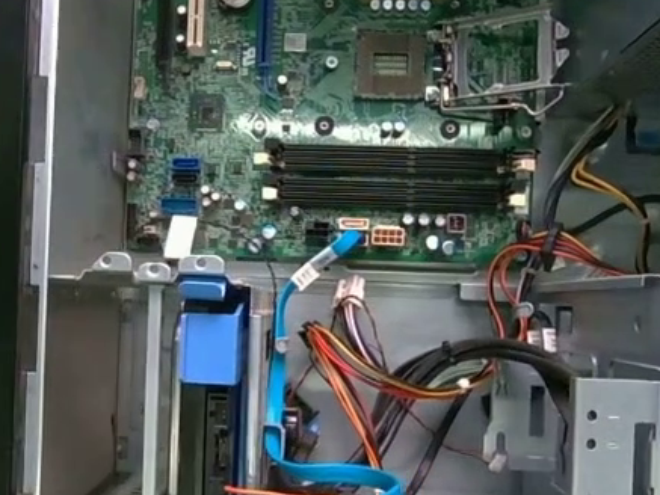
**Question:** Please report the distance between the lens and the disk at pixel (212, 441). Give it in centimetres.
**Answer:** 22.0 centimetres.

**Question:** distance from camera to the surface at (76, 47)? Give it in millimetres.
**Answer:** 294 millimetres.

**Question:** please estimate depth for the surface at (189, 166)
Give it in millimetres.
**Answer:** 361 millimetres.

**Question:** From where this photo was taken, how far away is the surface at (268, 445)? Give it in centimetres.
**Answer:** 27.6 centimetres.

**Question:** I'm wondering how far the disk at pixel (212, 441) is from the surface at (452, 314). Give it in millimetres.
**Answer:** 197 millimetres.

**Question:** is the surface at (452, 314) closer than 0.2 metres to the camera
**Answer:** No.

